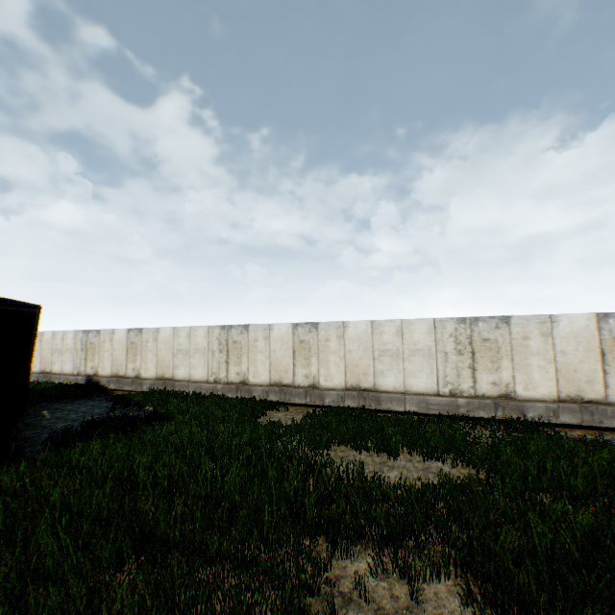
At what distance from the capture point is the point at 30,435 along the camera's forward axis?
33.7 feet

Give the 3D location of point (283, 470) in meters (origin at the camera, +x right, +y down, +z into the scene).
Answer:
(-0.50, 3.44, 6.49)

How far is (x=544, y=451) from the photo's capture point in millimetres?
7301

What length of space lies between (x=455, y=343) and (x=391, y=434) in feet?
15.3

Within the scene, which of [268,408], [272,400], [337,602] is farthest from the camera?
[272,400]

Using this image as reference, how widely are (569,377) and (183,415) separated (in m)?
13.6

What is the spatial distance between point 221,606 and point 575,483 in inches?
268

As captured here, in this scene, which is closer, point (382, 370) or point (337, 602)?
point (337, 602)

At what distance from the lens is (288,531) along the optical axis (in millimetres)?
4723

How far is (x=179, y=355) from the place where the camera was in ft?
55.2

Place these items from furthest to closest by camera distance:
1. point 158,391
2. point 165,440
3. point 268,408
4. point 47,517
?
point 158,391 → point 268,408 → point 165,440 → point 47,517

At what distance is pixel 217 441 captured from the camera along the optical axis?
845 centimetres

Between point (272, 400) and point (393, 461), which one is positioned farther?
point (272, 400)

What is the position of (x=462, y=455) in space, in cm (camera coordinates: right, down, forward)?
(400, 383, 793)

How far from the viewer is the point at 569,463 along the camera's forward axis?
6590mm

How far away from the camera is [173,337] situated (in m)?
17.1

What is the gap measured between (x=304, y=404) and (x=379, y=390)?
3.78 m

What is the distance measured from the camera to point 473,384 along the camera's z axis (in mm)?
11281

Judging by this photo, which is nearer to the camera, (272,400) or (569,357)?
(569,357)

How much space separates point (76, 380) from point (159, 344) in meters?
7.51

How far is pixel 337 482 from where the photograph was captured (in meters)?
6.02

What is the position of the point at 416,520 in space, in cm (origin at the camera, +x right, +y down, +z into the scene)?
(172, 335, 484)

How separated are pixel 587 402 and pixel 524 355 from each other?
221 cm
